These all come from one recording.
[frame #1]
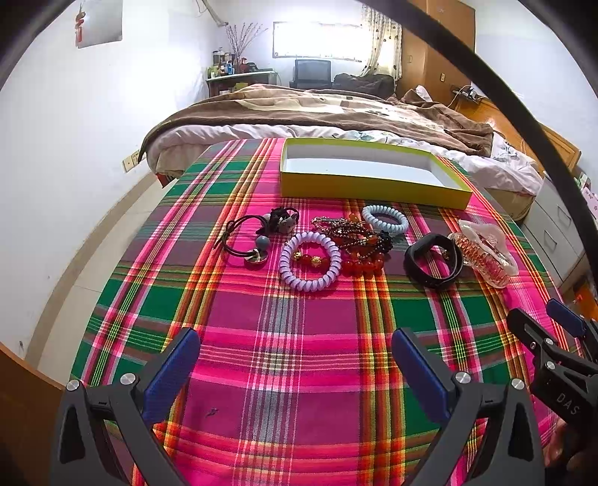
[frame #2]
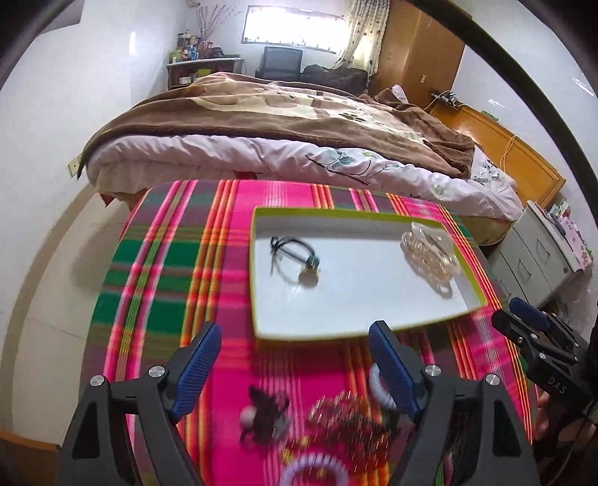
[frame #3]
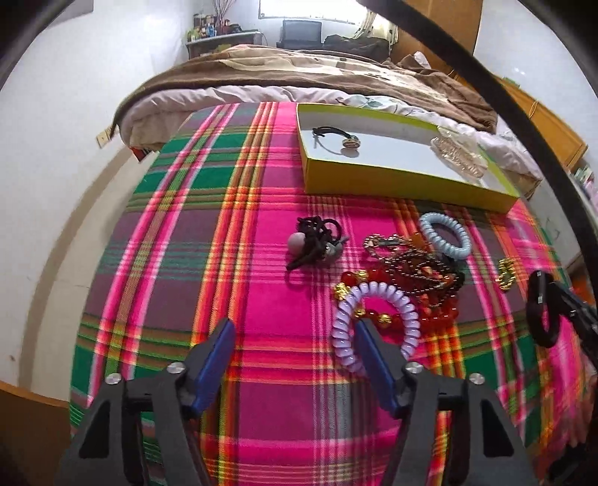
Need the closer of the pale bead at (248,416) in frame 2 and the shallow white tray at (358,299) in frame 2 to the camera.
the pale bead

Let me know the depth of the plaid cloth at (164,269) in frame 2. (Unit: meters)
0.213 m

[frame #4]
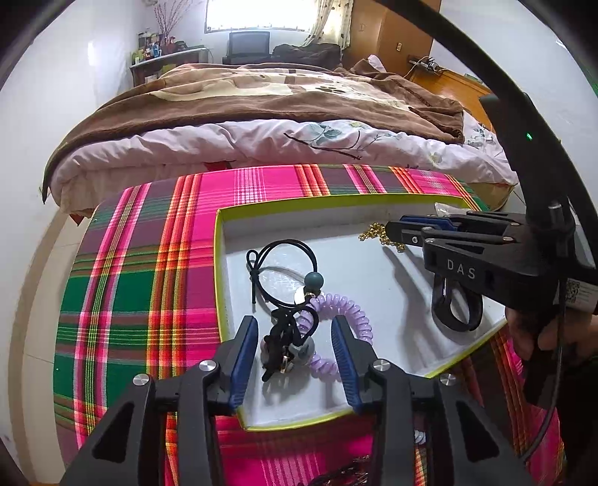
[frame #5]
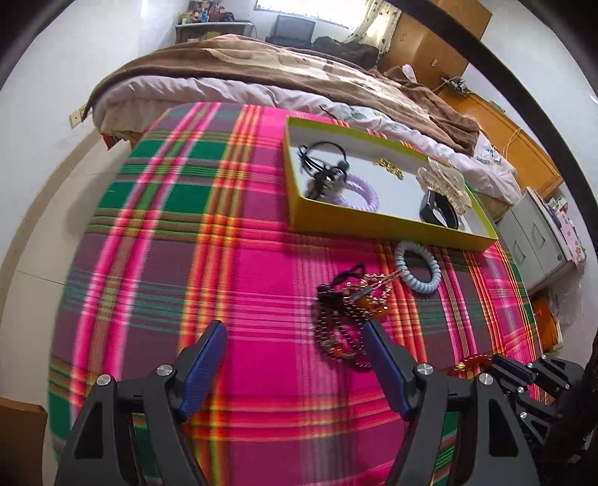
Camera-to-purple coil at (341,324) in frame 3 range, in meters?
0.116 m

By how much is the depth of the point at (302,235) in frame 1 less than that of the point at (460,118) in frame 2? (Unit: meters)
1.055 m

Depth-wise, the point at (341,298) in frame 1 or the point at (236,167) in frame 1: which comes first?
the point at (341,298) in frame 1

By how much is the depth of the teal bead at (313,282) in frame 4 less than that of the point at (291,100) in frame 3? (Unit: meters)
0.363 m

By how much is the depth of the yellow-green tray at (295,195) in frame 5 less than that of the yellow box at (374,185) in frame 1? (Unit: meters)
0.098 m

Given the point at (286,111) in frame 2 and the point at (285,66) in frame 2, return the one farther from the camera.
the point at (285,66) in frame 2

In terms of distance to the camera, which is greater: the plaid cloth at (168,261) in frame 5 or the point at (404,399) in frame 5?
the plaid cloth at (168,261) in frame 5

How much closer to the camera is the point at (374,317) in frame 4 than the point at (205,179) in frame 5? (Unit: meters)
0.028 m

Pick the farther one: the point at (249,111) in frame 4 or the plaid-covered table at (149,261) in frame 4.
the point at (249,111) in frame 4

